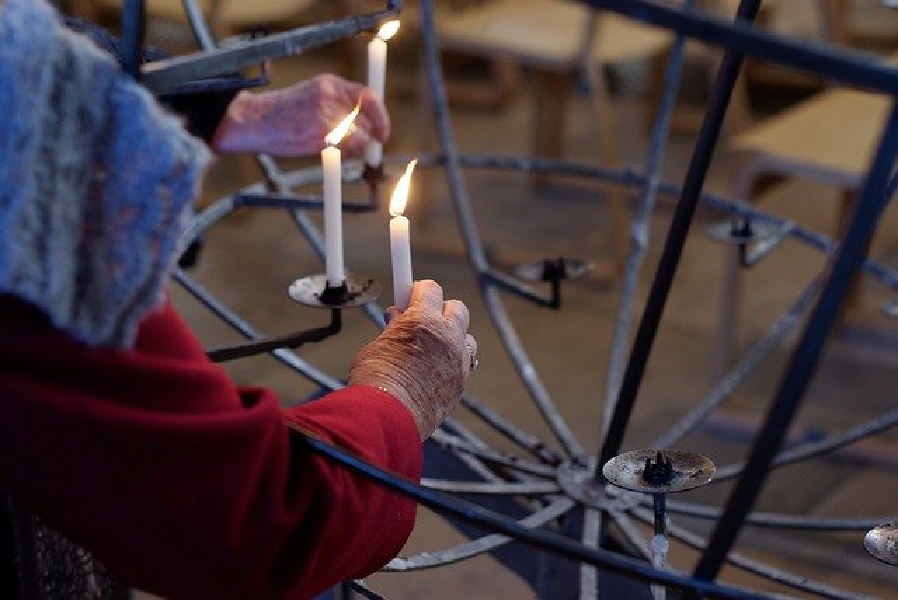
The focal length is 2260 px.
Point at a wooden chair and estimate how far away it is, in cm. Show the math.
Position in the image: (801, 156)
Opposite edges: (717, 372), (849, 89)
Span in the image = √((849 - 717)² + (372 - 89)²) = 312 px
Real span ≈ 47.2 cm
Depth = focal length × real span / span in the image = 2260 × 47.2 / 312 = 341.9 cm
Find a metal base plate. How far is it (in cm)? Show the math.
Position in the image: (679, 480)
Opposite edges: (602, 471), (716, 470)
Span in the image = √((716 - 602)² + (471 - 470)²) = 114 px
Real span ≈ 8.9 cm
Depth = focal length × real span / span in the image = 2260 × 8.9 / 114 = 176.4 cm
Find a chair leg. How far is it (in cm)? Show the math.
Position in the image: (612, 161)
Opposite edges: (598, 69), (622, 272)
Span in the image = √((622 - 598)² + (272 - 69)²) = 204 px
Real span ≈ 37.1 cm
Depth = focal length × real span / span in the image = 2260 × 37.1 / 204 = 411.0 cm
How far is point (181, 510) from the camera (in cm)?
157.9
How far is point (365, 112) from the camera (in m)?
2.24
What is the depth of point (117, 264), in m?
1.53
